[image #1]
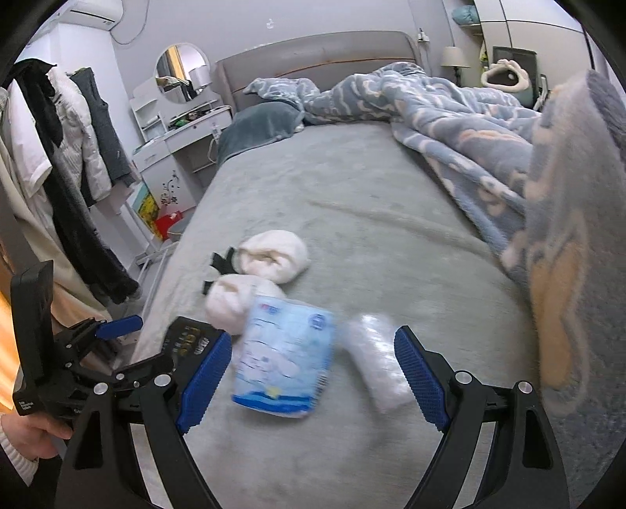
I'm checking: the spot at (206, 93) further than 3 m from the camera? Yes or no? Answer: no
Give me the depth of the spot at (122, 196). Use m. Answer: approximately 0.91 m
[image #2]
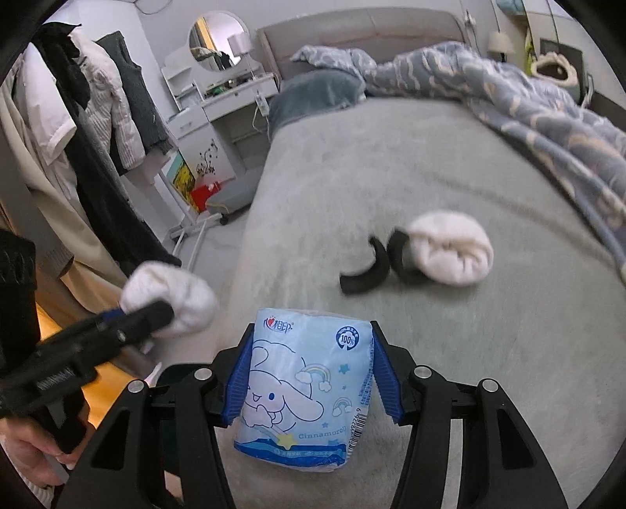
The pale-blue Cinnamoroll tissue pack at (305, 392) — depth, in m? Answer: approximately 0.09 m
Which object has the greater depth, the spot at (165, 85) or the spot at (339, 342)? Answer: the spot at (165, 85)
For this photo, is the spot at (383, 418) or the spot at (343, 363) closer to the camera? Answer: the spot at (343, 363)
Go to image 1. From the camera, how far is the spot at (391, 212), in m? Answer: approximately 0.28 m
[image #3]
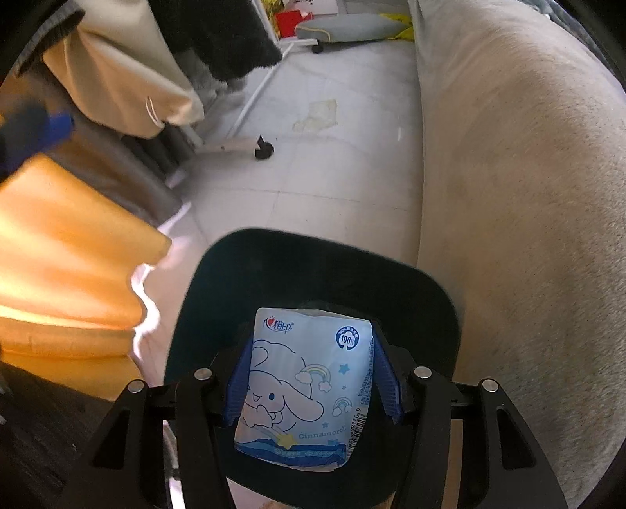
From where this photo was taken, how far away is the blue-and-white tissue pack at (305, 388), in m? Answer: approximately 0.09 m
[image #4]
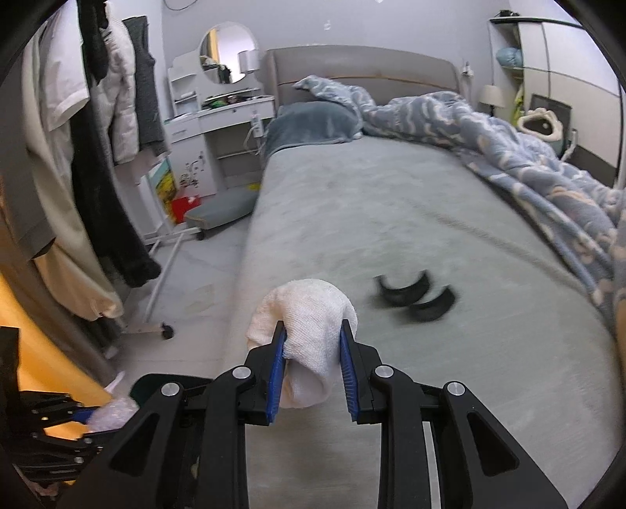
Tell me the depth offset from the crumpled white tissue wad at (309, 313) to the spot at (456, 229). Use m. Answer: approximately 0.19 m
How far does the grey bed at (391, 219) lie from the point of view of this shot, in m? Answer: approximately 0.33 m
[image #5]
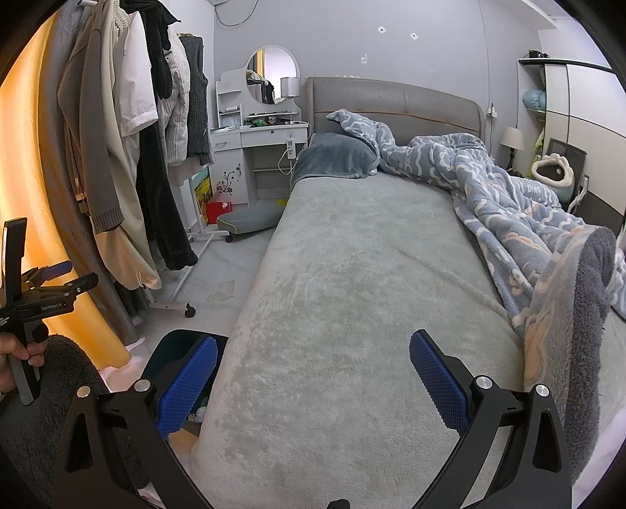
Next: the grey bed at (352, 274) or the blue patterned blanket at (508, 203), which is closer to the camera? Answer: the grey bed
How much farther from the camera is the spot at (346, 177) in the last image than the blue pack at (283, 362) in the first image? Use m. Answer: 0.88 m
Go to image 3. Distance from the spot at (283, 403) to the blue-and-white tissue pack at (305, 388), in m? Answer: approximately 0.01 m
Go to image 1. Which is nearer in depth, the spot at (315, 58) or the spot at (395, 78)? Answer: the spot at (395, 78)
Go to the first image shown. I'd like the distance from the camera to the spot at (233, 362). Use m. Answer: approximately 0.19 m
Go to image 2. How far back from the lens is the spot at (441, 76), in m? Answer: approximately 0.52 m
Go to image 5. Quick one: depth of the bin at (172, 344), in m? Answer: approximately 0.51 m
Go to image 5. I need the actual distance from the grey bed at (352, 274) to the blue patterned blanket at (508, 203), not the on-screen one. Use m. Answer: approximately 0.60 m
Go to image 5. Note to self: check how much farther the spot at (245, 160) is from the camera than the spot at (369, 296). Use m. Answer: approximately 1.28 m
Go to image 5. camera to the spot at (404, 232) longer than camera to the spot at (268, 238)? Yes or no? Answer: no
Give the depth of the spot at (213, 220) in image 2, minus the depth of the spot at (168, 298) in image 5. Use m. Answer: 0.31 m
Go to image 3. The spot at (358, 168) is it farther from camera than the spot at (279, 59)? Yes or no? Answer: yes
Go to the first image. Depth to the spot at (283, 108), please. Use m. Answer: approximately 0.90 m
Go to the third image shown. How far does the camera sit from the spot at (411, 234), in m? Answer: approximately 0.45 m
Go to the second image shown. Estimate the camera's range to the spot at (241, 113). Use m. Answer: approximately 1.41 m
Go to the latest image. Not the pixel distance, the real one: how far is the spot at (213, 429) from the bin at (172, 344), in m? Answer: approximately 0.40 m
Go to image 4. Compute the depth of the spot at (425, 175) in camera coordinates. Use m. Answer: approximately 0.49 m
